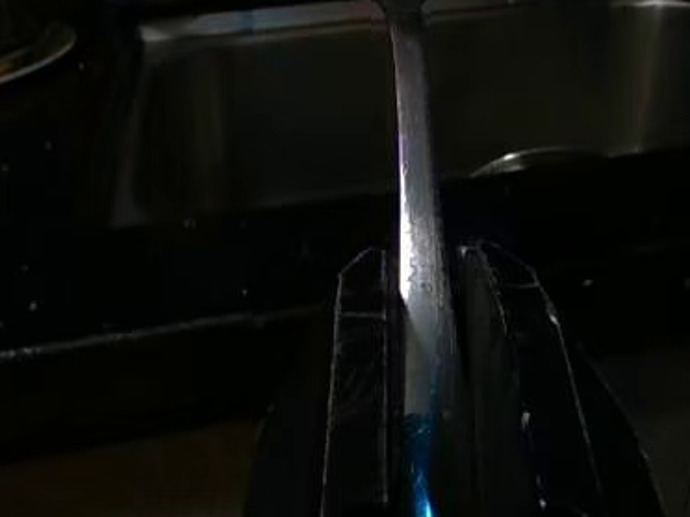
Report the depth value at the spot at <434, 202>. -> 0.110 meters.
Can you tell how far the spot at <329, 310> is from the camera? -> 0.092 meters.
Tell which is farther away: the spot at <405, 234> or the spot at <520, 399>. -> The spot at <405, 234>.
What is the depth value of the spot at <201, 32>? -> 0.629 meters.
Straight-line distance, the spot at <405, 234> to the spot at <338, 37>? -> 0.566 meters.
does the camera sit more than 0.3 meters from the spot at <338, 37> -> Yep.
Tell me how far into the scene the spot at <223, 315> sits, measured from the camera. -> 0.232 meters.
